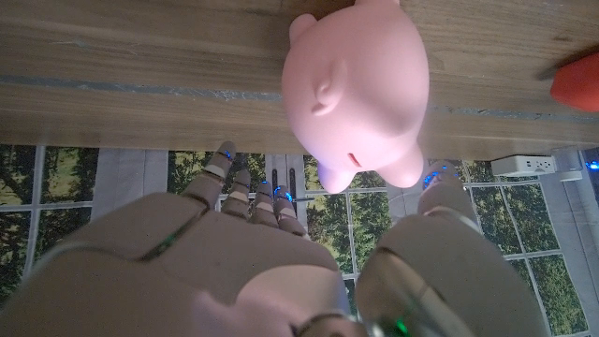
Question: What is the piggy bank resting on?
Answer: A wooden surface.

Question: What's the camera depth reading for the pink plastic piggy bank @ (360, 89)? Use inches. Digits only.
Answer: 5.1

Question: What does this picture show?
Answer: A robot hand with blue lights on its fingertips is near a pink piggy bank on a wooden surface, with a red object off to the side and a backdrop of windows and greenery.

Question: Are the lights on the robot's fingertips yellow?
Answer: No, they're blue.

